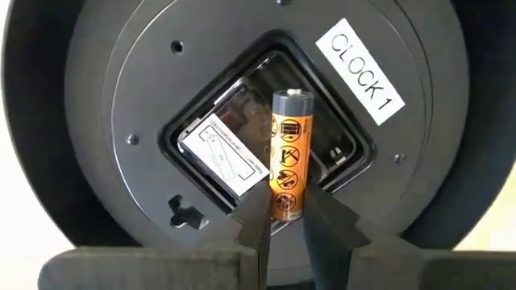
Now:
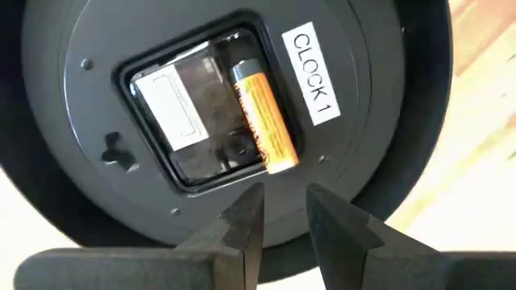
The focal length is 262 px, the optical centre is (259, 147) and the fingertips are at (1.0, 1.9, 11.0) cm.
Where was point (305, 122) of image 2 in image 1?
[367, 124]
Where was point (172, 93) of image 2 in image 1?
[220, 140]
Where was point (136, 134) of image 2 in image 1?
[197, 190]
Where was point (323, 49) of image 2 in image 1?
[366, 43]
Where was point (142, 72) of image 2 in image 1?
[186, 130]
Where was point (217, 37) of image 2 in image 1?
[247, 70]
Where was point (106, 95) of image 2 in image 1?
[159, 162]
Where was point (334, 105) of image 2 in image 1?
[395, 97]
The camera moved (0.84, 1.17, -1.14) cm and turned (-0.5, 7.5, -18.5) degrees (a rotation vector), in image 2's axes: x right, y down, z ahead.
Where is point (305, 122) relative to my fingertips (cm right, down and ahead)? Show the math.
Same point in image 1: (367, 124)
Lens distortion: small
With the camera's turn undone = (367, 124) rotated by (0.5, -7.5, 18.5) degrees = (331, 151)
Disparity in y = 151 − 122 = 29 px
Pixels from centre = 151 − 147 = 4 px
Depth = (focal length × move down − pixels from centre × move ahead) ÷ disparity = (262 × 1.17 − 4 × (-1.14)) ÷ 29 = (306.54 − (-4.56)) ÷ 29 = 311.1 ÷ 29 = 10.7 cm
Right of the camera = (x − centre x) × depth ÷ focal length = (305 − 259) × 10.7 ÷ 262 = 1.9 cm
Down from the camera = (y − centre y) × depth ÷ focal length = (122 − 147) × 10.7 ÷ 262 = -1.0 cm
Offset = (right, down, depth) − fingertips = (1.9, -1.0, 10.7) − (1.0, 1.9, 11.0) = (0.9, -2.9, -0.3) cm
Between the fingers? no
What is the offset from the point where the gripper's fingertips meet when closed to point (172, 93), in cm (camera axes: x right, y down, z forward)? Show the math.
Same point in image 1: (220, 140)
Lens distortion: small
With the camera's turn undone = (220, 140) rotated by (0.5, -7.5, 18.5) degrees = (189, 120)
Disparity in y = 120 − 93 = 27 px
Pixels from centre = 120 − 147 = -27 px
Depth = (focal length × move down − pixels from centre × move ahead) ÷ disparity = (262 × 1.17 − (-27) × (-1.14)) ÷ 27 = (306.54 − 30.78) ÷ 27 = 275.76 ÷ 27 = 10.2 cm
Right of the camera = (x − centre x) × depth ÷ focal length = (172 − 259) × 10.2 ÷ 262 = -3.4 cm
Down from the camera = (y − centre y) × depth ÷ focal length = (93 − 147) × 10.2 ÷ 262 = -2.1 cm
Offset = (right, down, depth) − fingertips = (-3.4, -2.1, 10.2) − (1.0, 1.9, 11.0) = (-4.4, -4.0, -0.8) cm
Between the fingers? no
